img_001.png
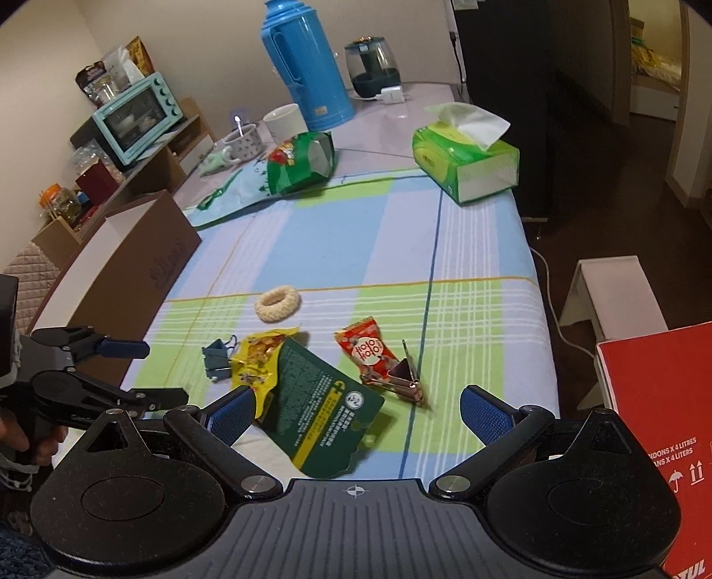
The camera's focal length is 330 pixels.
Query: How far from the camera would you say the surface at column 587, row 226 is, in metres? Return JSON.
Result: {"estimate_m": 1.21}
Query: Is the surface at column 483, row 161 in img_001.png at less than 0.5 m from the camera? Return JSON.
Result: {"estimate": true}
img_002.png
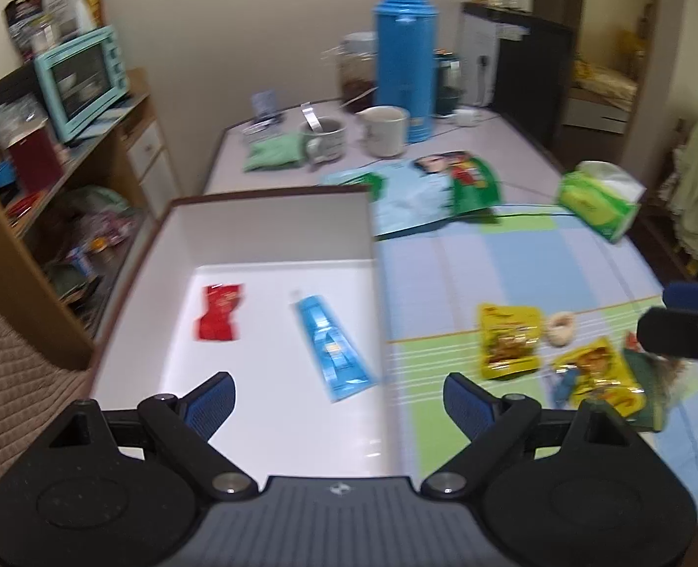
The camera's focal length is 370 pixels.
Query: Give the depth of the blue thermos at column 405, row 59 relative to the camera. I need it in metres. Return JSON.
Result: {"estimate_m": 0.60}
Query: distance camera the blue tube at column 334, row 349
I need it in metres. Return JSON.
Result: {"estimate_m": 0.38}
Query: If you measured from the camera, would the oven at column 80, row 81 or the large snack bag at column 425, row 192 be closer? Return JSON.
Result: {"estimate": "large snack bag"}
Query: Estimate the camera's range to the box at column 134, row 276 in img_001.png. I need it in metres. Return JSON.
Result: {"estimate_m": 0.40}
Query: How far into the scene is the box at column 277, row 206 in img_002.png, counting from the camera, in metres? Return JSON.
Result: {"estimate_m": 0.42}
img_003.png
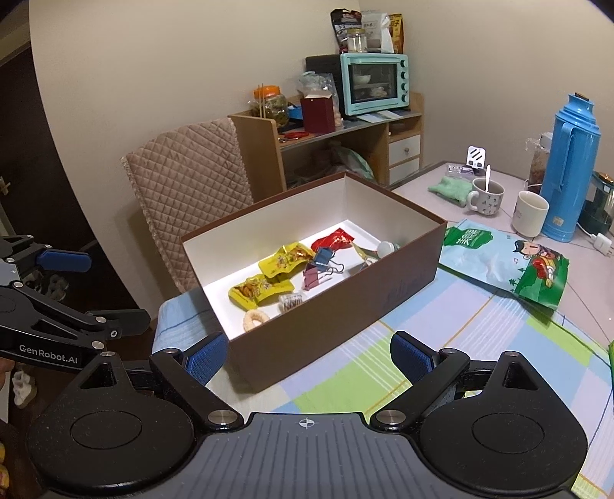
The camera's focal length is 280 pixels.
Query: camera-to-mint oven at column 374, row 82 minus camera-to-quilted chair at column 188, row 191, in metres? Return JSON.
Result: {"estimate_m": 0.19}
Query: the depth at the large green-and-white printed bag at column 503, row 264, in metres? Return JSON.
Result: {"estimate_m": 0.40}
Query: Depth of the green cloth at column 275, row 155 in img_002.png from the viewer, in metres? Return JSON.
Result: {"estimate_m": 0.68}
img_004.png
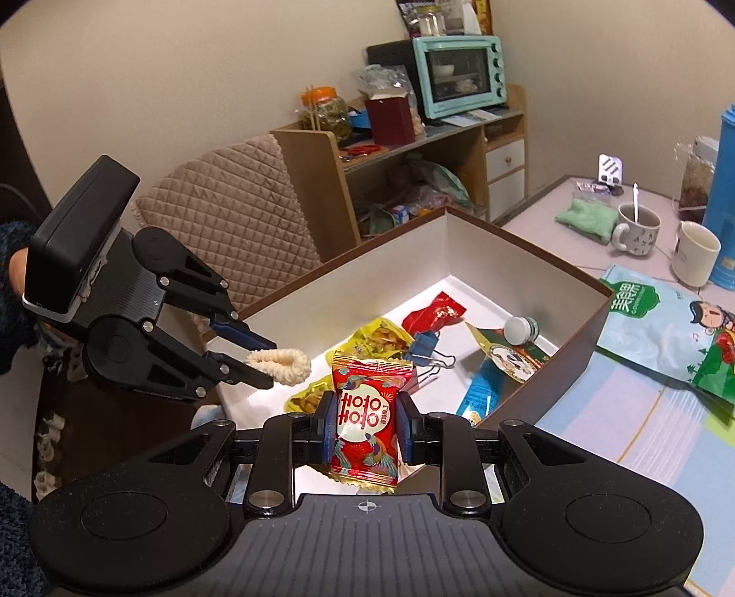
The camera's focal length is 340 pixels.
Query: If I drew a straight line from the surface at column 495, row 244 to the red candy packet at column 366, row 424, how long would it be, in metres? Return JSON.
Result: {"estimate_m": 0.32}
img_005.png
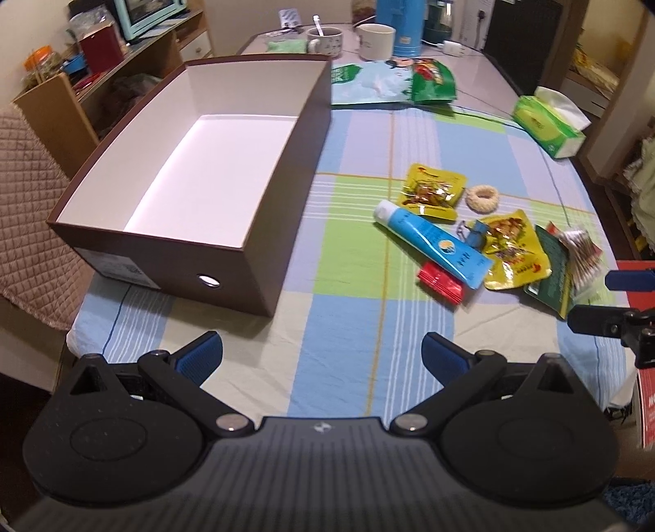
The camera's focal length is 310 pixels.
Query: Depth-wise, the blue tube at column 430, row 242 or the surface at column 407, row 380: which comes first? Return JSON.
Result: {"estimate": "surface at column 407, row 380"}
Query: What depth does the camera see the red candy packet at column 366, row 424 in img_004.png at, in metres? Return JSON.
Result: {"estimate_m": 0.13}
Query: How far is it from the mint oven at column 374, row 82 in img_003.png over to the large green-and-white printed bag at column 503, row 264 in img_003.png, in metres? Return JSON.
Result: {"estimate_m": 1.14}
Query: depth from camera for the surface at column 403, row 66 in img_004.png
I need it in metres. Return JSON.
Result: {"estimate_m": 0.86}
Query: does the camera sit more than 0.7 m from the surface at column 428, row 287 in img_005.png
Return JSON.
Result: {"estimate": false}
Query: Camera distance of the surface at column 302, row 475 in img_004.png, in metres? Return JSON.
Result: {"estimate_m": 0.32}
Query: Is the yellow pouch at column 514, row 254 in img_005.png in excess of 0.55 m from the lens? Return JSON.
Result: {"estimate": false}
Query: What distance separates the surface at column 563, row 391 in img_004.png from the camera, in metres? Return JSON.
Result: {"estimate_m": 0.31}
